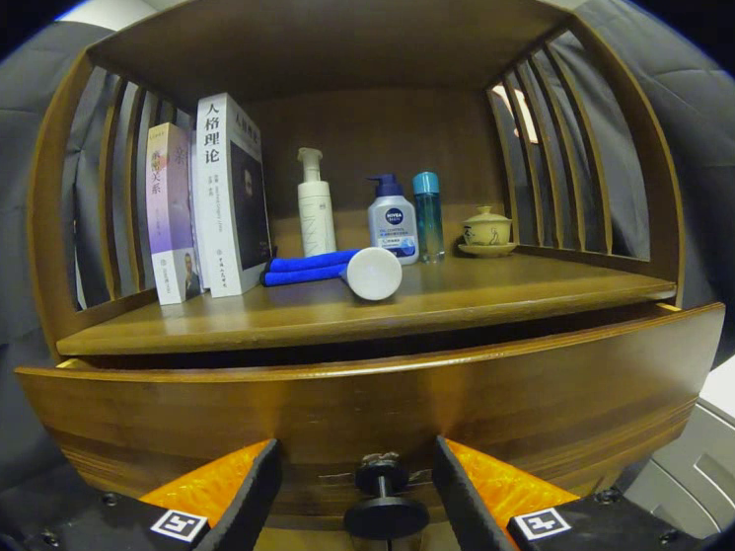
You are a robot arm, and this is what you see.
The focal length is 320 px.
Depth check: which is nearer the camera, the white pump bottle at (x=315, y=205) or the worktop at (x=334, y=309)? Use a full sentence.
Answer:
In the comparison between the white pump bottle at (x=315, y=205) and the worktop at (x=334, y=309), the closer to the camera is the worktop.
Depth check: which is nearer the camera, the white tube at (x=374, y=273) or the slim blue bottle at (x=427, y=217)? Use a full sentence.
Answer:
In the comparison between the white tube at (x=374, y=273) and the slim blue bottle at (x=427, y=217), the closer to the camera is the white tube.
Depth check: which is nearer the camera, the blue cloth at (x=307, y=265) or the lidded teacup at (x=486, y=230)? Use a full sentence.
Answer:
In the comparison between the blue cloth at (x=307, y=265) and the lidded teacup at (x=486, y=230), the closer to the camera is the blue cloth.
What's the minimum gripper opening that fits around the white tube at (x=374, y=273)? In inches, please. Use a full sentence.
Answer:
The span of the white tube at (x=374, y=273) from edge to edge is 1.5in.
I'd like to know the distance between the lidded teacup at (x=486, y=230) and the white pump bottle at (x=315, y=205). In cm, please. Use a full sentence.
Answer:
The white pump bottle at (x=315, y=205) lies at a distance from the lidded teacup at (x=486, y=230) of about 24.0cm.
